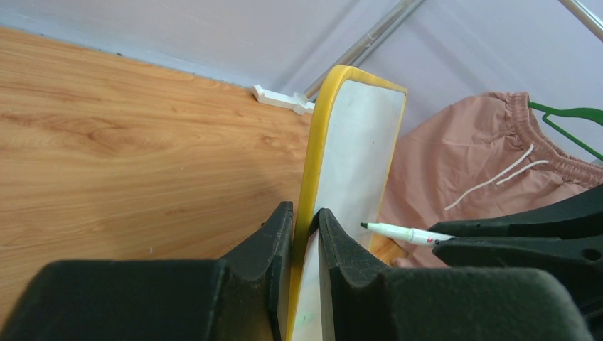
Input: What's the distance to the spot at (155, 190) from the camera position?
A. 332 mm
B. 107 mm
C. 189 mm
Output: A
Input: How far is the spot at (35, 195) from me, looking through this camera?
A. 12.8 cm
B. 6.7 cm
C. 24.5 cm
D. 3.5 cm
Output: C
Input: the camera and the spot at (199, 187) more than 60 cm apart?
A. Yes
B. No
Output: B
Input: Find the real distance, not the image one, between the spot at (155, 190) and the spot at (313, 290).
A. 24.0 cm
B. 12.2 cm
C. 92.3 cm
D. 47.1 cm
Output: A
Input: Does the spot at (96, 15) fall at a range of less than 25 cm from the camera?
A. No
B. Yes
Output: A
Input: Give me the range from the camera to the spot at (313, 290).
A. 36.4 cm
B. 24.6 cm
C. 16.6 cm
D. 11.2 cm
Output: C
